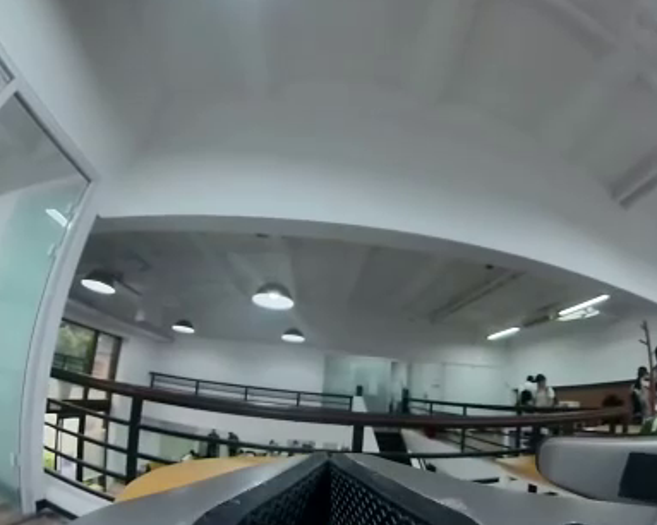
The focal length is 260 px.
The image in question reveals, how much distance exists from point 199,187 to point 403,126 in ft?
5.773

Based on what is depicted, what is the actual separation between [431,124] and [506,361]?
22.316 ft

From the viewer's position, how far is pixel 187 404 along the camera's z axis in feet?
3.764

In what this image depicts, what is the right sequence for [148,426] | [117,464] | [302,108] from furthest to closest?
1. [117,464]
2. [302,108]
3. [148,426]

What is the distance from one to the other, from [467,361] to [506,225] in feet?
18.547

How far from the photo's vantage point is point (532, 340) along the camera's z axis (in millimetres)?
5436

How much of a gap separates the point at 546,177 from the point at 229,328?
672.5 cm

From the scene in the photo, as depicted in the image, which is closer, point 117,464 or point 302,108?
point 302,108

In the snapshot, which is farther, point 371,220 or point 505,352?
point 505,352

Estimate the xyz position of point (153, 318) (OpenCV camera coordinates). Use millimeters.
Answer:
(-3305, 911, 4248)

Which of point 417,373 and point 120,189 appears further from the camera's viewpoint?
point 417,373

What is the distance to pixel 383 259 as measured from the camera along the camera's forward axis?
4429 millimetres

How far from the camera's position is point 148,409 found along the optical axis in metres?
5.275

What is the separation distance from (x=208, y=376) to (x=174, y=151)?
5567 millimetres

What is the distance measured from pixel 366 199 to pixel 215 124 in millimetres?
1511

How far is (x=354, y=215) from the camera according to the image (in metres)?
1.698

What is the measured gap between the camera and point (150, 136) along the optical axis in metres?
2.088

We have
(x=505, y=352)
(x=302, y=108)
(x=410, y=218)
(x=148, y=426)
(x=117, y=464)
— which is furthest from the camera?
(x=505, y=352)

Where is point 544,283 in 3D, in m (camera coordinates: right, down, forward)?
(4.120, 0.198, 4.185)

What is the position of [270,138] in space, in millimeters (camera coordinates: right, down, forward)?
(-453, -1010, 2050)

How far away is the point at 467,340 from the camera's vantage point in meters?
6.355

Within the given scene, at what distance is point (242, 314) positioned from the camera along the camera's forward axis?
6059mm

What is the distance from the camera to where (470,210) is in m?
1.829
